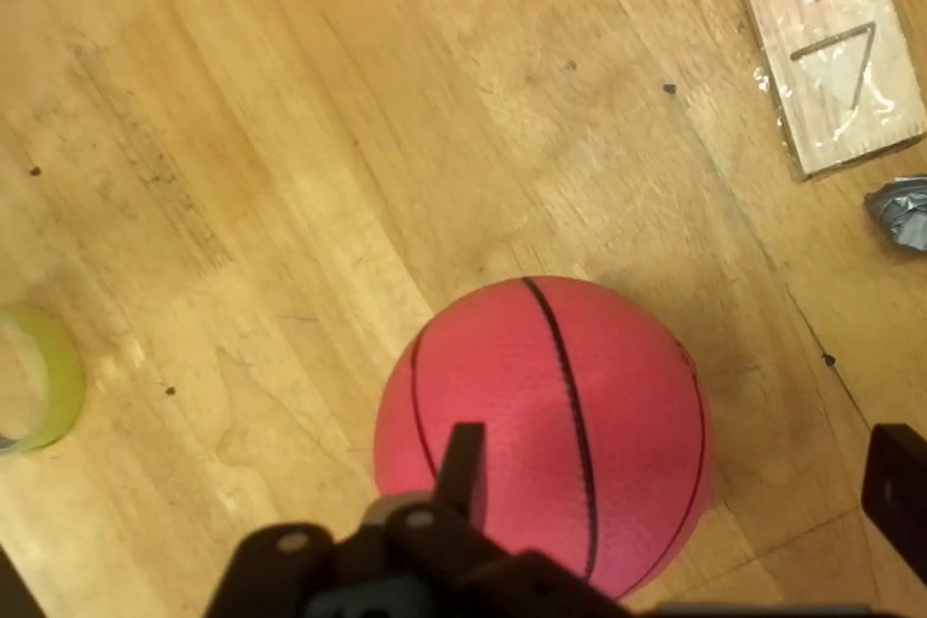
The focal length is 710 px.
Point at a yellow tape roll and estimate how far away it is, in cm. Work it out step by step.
Pixel: (62, 376)
Edges: (4, 303), (4, 454)
Span in pixels = 454 - 303 = 151 px
True span: about 8.6 cm
Distance from the camera = focal length * true span / span in pixels = 710 * 8.6 / 151 = 40.4 cm
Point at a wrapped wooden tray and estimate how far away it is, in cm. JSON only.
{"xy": [856, 133], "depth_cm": 30.3}
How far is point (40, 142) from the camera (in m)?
0.384
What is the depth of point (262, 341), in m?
0.376
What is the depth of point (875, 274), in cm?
32.1
